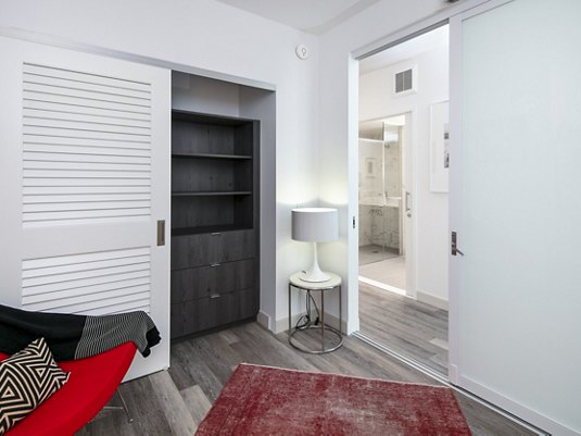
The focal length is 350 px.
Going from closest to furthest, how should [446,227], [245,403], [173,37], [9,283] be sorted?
1. [245,403]
2. [9,283]
3. [173,37]
4. [446,227]

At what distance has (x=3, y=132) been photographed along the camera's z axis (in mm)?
1859

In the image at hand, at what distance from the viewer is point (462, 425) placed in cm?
128

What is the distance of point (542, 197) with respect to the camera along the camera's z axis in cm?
181

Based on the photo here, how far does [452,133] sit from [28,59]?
98.9 inches

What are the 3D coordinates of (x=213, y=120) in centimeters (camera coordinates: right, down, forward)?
(-69, -87, 309)

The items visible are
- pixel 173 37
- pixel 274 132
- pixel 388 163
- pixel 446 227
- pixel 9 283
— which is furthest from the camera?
pixel 388 163

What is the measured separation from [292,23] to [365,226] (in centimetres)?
328

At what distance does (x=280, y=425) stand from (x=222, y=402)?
273 millimetres

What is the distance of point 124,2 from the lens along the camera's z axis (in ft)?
7.17

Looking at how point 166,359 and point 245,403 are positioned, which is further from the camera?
point 166,359

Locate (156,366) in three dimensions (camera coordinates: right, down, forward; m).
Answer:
(-0.92, 1.03, 2.39)

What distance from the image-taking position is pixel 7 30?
187 cm

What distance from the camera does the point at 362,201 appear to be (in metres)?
5.34

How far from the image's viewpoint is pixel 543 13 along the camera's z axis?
1765mm

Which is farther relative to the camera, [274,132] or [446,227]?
[446,227]

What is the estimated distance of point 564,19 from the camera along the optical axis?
170 cm

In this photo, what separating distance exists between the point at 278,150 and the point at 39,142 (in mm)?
1664

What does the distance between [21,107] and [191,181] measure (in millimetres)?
1486

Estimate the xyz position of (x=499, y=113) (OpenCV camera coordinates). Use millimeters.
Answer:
(1191, -595, 1970)

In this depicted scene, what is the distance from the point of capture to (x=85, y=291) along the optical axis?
2.12 m

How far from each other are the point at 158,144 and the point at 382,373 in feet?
7.18

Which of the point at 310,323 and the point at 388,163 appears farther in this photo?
the point at 388,163
